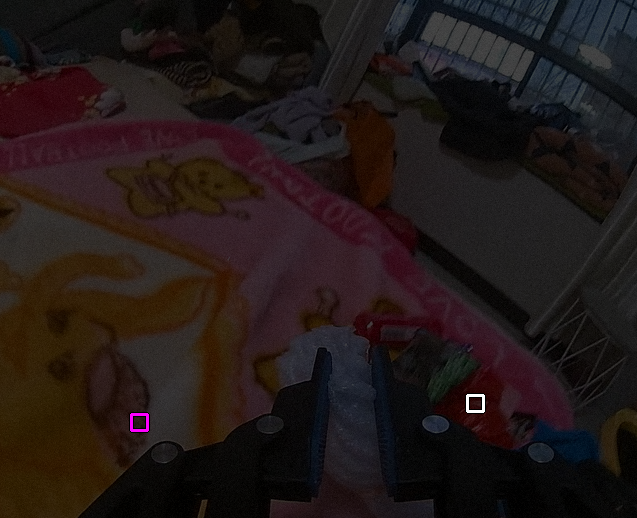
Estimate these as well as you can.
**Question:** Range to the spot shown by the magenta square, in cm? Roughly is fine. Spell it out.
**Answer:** seventeen centimetres

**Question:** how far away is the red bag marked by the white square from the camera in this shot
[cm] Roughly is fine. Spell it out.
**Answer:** twenty-three centimetres

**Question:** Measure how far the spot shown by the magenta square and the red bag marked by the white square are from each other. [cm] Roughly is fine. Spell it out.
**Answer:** twenty-four centimetres

